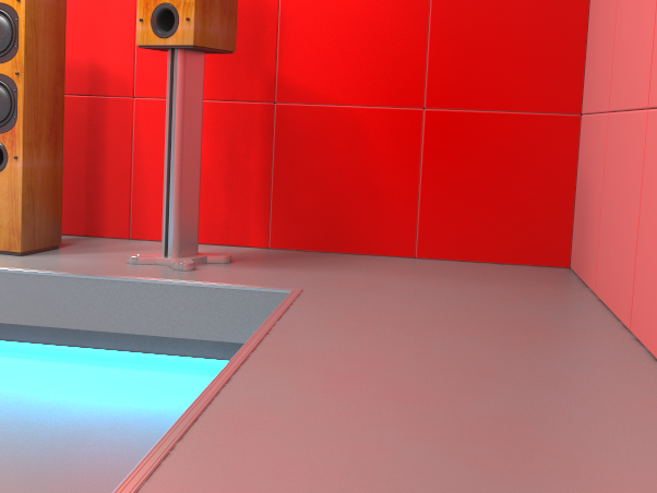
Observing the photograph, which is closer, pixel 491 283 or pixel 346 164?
pixel 491 283

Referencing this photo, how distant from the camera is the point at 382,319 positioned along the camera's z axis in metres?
2.24

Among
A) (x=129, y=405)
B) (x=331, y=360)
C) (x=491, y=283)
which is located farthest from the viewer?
(x=491, y=283)

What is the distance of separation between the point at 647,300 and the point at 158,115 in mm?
1850

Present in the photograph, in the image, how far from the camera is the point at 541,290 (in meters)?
2.76

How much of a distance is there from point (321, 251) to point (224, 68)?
0.71m

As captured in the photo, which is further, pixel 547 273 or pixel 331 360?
pixel 547 273

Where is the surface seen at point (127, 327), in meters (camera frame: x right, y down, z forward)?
(-0.55, 0.22, 2.60)

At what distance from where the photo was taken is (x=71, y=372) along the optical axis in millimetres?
2550

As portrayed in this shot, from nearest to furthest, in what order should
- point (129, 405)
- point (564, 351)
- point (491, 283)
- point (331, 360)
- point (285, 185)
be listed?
point (331, 360) → point (564, 351) → point (129, 405) → point (491, 283) → point (285, 185)

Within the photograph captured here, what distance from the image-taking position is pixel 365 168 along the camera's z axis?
129 inches

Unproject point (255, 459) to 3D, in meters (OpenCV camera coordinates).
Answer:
(-0.10, 0.28, 1.27)

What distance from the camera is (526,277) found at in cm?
299

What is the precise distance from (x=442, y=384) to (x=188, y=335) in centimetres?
105

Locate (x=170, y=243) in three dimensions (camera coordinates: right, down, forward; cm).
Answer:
(-47, -1, 284)

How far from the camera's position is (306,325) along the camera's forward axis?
2.12 metres

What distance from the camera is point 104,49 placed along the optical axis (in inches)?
130

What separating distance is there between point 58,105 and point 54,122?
2.4 inches

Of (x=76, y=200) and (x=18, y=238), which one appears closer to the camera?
(x=18, y=238)

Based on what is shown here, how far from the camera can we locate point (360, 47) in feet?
10.6

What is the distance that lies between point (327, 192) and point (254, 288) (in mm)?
823

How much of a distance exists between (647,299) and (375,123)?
1.37 metres

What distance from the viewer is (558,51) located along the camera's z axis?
10.3 ft
